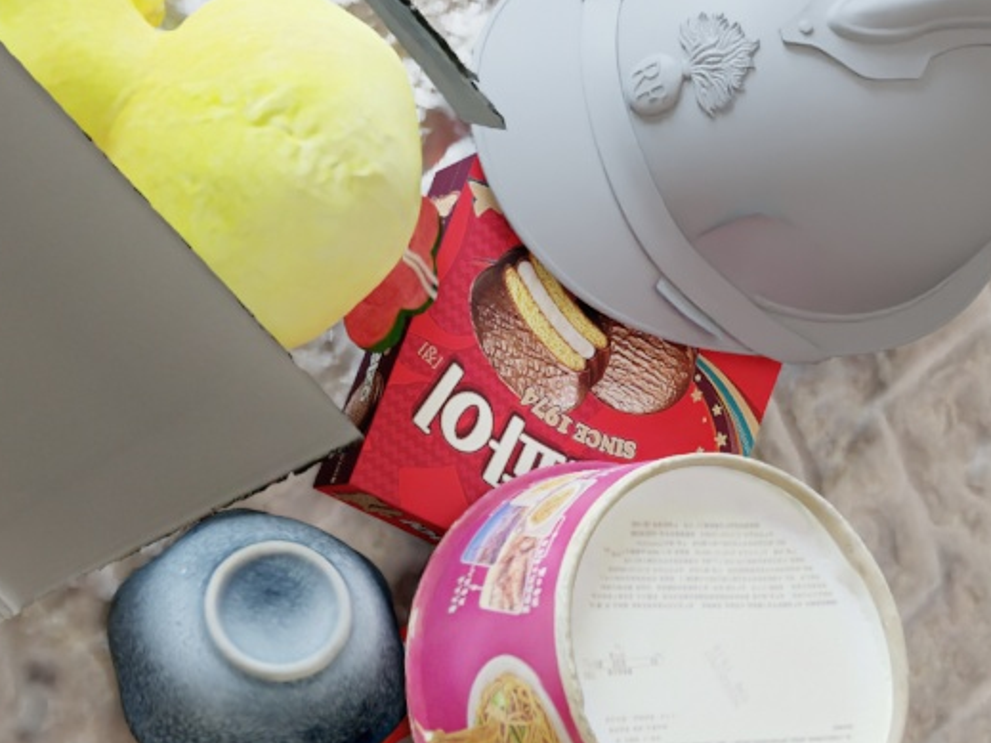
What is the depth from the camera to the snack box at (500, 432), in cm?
67.6
